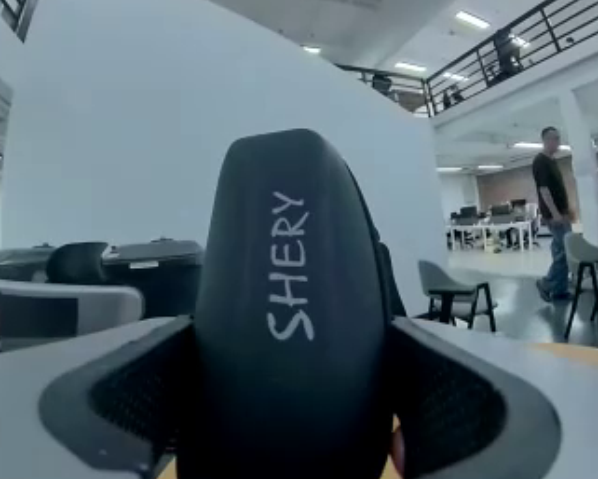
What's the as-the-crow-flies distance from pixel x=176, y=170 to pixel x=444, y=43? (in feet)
21.1 feet.
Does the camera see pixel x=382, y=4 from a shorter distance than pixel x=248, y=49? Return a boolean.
False
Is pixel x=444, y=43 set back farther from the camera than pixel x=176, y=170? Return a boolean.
True
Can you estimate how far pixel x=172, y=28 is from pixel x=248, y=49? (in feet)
2.0 feet.
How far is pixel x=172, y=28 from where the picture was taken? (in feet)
5.3 feet.
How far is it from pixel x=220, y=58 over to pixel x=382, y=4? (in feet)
14.6 feet.
